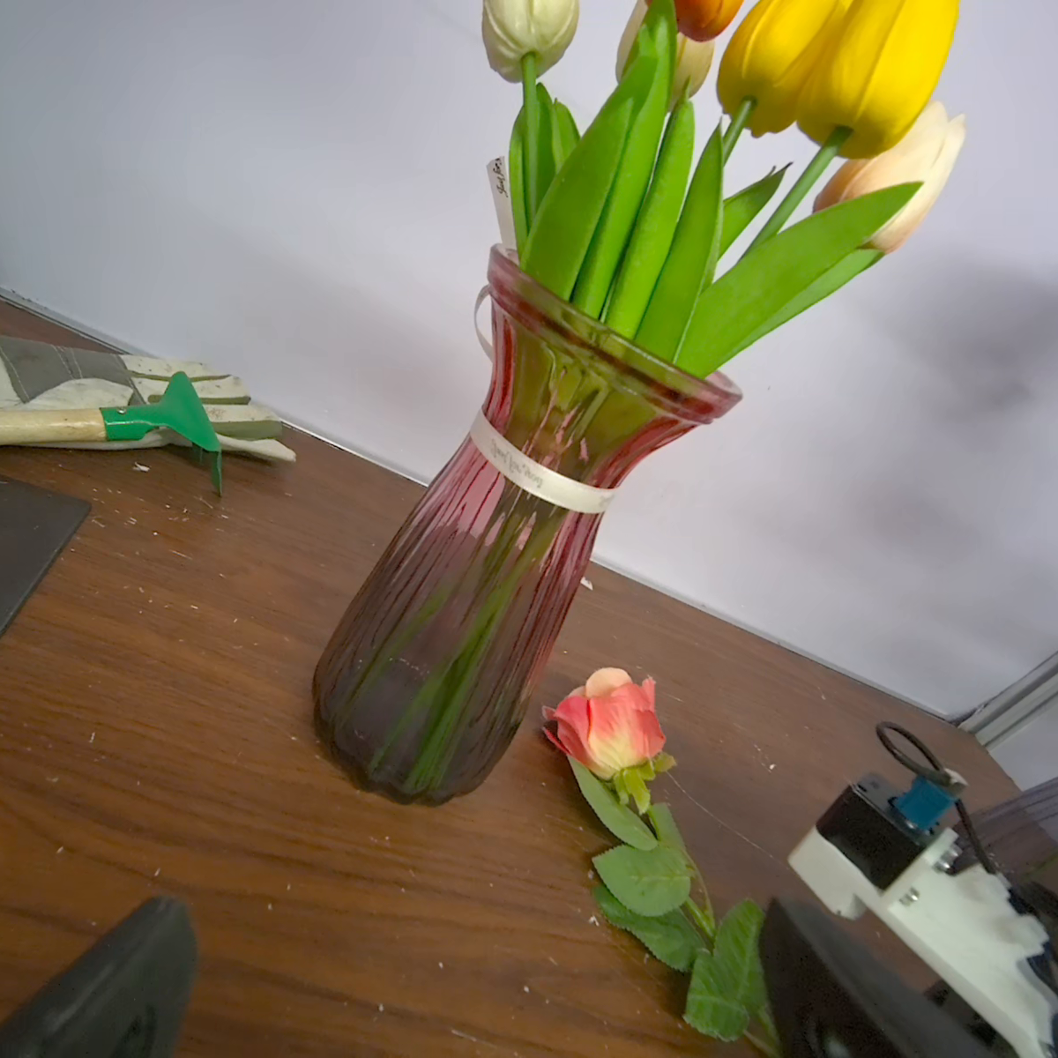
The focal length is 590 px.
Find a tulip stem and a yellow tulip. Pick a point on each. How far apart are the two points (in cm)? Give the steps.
Tulip stem: pixel (842, 134), depth ≈ 17.7 cm
Yellow tulip: pixel (871, 85), depth ≈ 16.7 cm
Gap in the image plane ≈ 0.6 cm
Depth gap = 17.7 - 16.7 = 1.0 cm
Distance = √(gap in the image plane² + depth gap²) = √(0.6² + 1.0²) = 1.2 cm
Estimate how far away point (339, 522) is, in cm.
44.1
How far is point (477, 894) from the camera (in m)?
0.271
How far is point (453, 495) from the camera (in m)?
0.233
